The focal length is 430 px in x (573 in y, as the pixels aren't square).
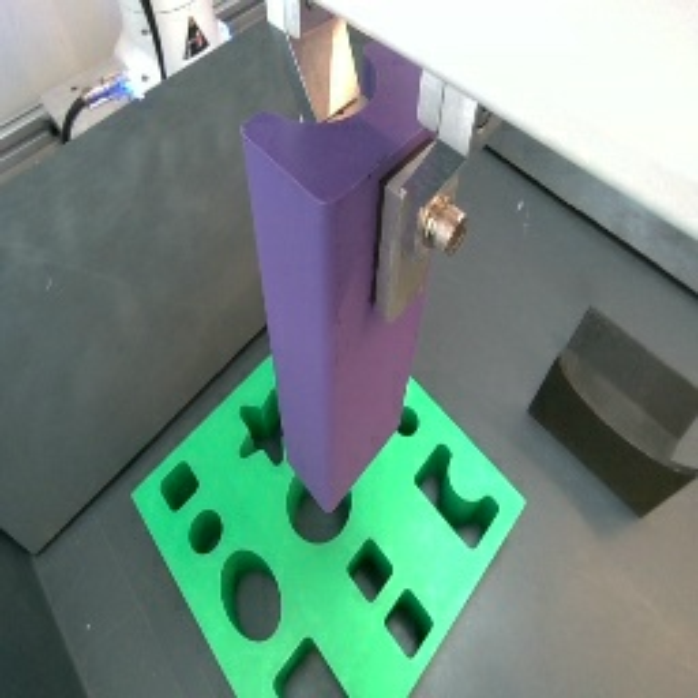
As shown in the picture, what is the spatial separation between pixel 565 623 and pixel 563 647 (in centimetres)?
1.5

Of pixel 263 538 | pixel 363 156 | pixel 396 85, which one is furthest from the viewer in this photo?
pixel 263 538

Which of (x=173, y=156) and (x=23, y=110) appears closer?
(x=173, y=156)

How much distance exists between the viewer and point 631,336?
1.536 ft

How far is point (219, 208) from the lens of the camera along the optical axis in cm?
43.5

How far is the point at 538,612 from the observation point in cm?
35.3

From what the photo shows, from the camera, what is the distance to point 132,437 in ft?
1.34

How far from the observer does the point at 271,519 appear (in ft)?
1.11

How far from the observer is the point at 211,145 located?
0.43m

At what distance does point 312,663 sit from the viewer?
33.4 centimetres

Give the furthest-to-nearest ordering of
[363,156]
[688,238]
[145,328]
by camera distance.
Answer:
[688,238] → [145,328] → [363,156]

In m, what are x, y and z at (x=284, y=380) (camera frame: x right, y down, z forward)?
(-0.025, 0.009, 0.190)

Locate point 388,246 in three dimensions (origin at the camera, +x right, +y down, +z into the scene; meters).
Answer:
(0.015, -0.024, 0.131)

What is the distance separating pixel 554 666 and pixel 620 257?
37.0 cm

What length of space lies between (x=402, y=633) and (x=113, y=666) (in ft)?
0.77

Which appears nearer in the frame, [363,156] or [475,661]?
[363,156]

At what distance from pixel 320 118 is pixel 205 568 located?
10.91 inches

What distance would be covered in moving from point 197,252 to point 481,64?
395mm

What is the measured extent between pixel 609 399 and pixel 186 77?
48.6cm

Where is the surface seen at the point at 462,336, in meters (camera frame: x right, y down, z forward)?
(0.134, -0.013, 0.471)

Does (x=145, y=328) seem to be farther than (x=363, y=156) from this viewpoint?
Yes

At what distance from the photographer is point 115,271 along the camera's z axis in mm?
388

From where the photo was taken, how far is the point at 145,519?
0.34 metres
